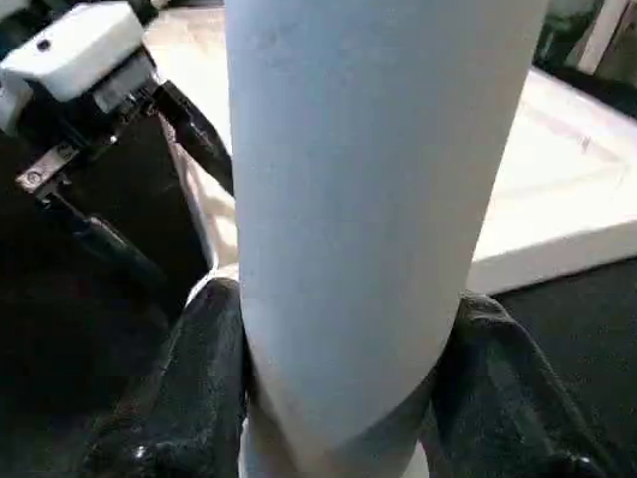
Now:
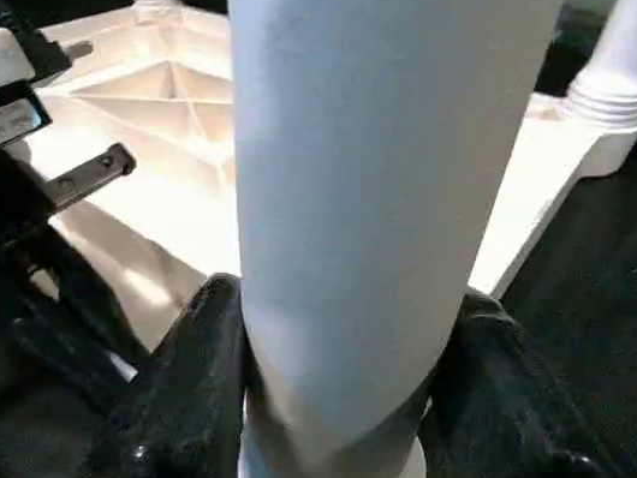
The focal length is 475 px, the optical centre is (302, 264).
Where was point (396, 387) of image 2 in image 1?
on the gripper
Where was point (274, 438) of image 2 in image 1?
on the gripper
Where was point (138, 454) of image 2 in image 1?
on the gripper
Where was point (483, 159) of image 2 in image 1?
on the gripper
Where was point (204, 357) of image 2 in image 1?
on the gripper
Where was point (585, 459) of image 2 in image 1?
on the gripper
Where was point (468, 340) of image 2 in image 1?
on the gripper
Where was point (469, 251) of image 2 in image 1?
on the gripper
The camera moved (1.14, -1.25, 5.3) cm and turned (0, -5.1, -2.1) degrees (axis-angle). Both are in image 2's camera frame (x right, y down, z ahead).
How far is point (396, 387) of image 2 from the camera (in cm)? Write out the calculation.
Same point in image 1: it moves with the camera, so can't triangulate
Estimated depth ~ 7.0 cm
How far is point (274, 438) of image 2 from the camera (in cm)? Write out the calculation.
Same point in image 1: it moves with the camera, so can't triangulate
Estimated depth ~ 8.0 cm
